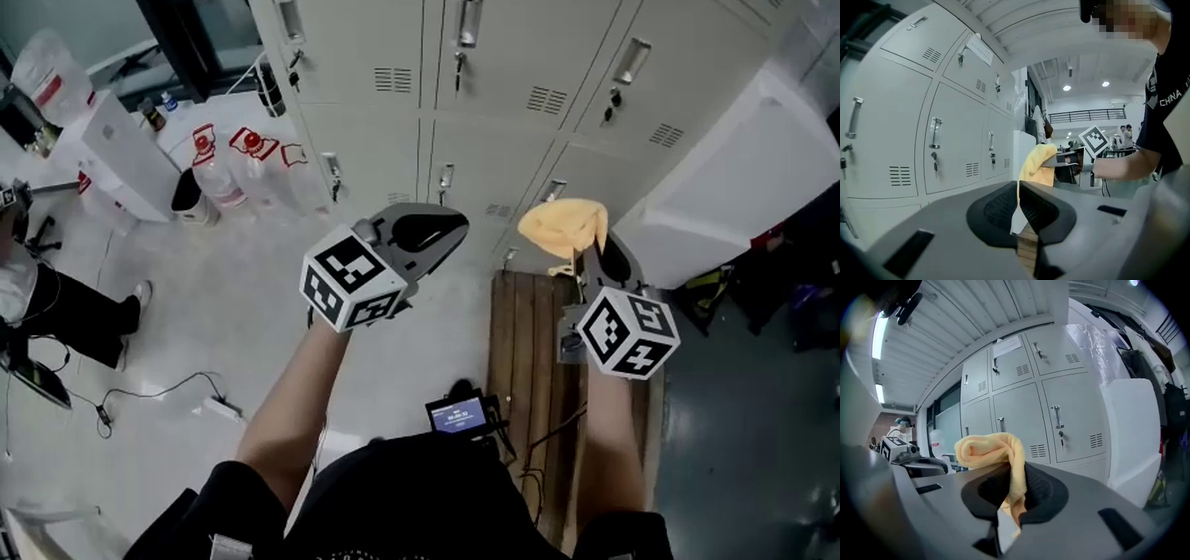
Q1. Depth to the cloth seen at (1038, 165), please. Measure in inches.
A1. 9 in.

Q2. How distant is the cloth seen at (1038, 165) from the locker doors seen at (957, 142), in inches?
A2. 13 in.

Q3. i need the depth for point (1077, 120)
Measure in inches.
A3. 187 in.

Q4. The locker doors seen at (957, 142) and point (1017, 132): which one is nearer to the camera?
A4. The locker doors seen at (957, 142).

Q5. How much is the distance from point (1077, 120) to point (1003, 129), in inches?
A5. 230 in.

Q6. What's the depth to point (1064, 107), in inches?
A6. 198 in.

Q7. Find the distance between point (1017, 132) and point (1003, 97). Measure in inches.
A7. 12 in.

